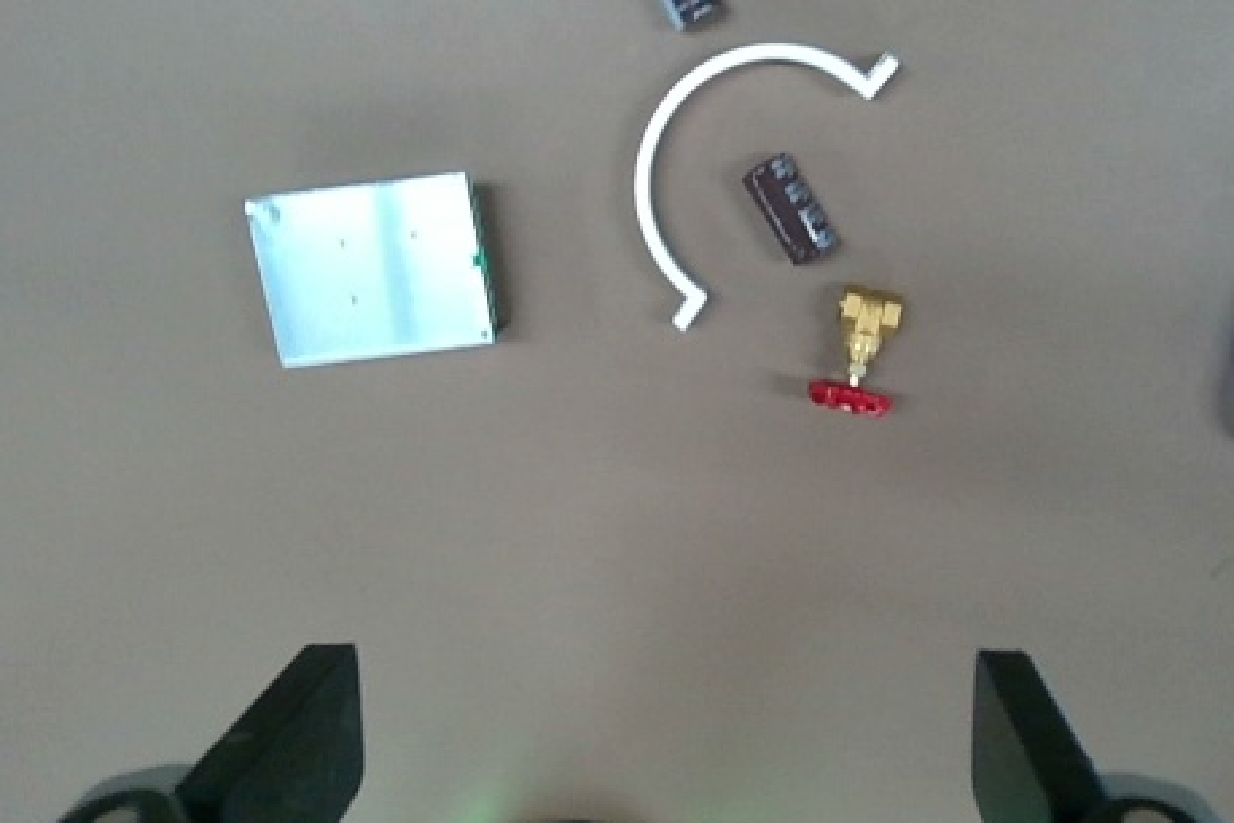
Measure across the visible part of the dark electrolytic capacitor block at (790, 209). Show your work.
Actual size: about 6.2 cm
Opposite edges: (764, 165), (819, 257)
Size in pixels = sqrt((819 - 764)^2 + (257 - 165)^2) = 107 px
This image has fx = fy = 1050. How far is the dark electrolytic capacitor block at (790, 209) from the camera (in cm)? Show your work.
Distance = focal length * actual size / size in pixels = 1050 * 6.2 / 107 = 60.8 cm
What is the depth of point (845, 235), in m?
0.63
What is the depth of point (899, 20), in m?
0.60
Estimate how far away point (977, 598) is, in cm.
68.3
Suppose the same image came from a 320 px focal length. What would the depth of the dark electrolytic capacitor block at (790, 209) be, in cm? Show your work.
Distance = focal length * actual size / size in pixels = 320 * 6.2 / 107 = 18.5 cm
